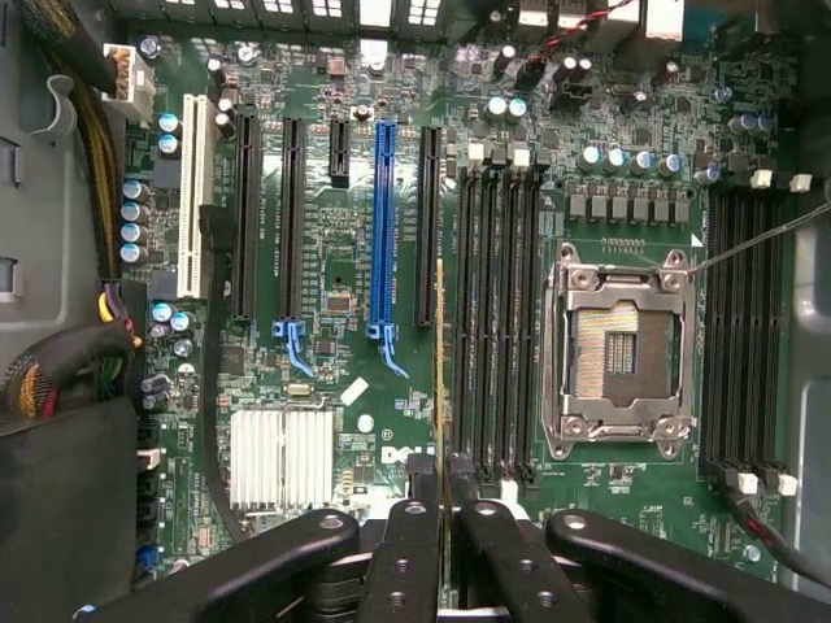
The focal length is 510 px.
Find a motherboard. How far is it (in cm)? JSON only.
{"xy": [368, 165], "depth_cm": 23.5}
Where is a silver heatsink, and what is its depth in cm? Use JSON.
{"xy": [281, 448], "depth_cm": 22.6}
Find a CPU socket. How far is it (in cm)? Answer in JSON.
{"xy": [618, 340], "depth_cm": 24.5}
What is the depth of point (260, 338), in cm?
23.1
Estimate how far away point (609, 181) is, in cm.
24.5
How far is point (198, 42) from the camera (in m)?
0.226
